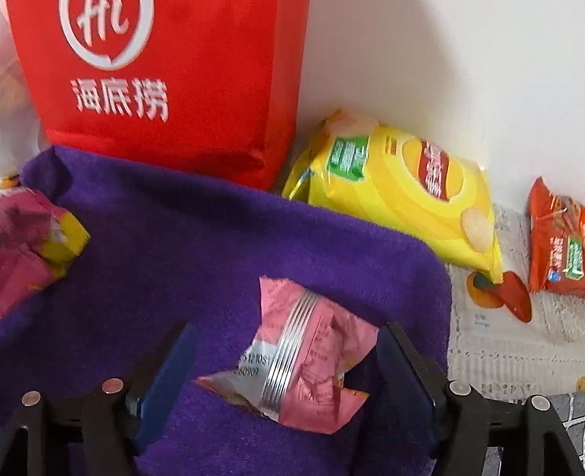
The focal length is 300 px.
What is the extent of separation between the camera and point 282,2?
0.358ft

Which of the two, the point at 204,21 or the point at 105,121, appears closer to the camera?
the point at 204,21

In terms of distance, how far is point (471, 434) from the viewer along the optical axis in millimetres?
51

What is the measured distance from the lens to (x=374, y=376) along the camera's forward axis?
15.0 cm

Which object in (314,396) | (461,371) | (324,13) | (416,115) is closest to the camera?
(314,396)

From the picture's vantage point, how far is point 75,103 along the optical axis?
0.568 ft

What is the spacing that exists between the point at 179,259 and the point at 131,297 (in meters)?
0.041

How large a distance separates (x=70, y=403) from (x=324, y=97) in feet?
0.902

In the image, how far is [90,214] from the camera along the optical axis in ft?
0.664

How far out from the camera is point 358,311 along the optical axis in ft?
0.575

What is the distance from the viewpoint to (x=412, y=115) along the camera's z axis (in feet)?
0.807

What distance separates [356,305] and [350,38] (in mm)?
204

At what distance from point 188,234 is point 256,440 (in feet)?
0.455

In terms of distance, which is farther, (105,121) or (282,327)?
(105,121)

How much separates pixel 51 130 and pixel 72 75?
0.264 feet

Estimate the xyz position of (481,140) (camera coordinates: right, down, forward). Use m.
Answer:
(0.183, -0.096, 0.243)

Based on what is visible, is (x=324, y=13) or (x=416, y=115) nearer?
(x=324, y=13)

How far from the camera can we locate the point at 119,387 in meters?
0.066

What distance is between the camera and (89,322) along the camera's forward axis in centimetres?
15.5

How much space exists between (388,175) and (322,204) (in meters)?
0.054

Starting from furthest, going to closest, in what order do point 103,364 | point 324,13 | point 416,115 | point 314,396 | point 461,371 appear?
1. point 416,115
2. point 324,13
3. point 461,371
4. point 103,364
5. point 314,396

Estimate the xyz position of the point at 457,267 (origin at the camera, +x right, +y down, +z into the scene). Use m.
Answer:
(0.135, 0.023, 0.223)

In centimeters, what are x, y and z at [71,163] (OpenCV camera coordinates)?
(-19.2, -6.7, 20.8)
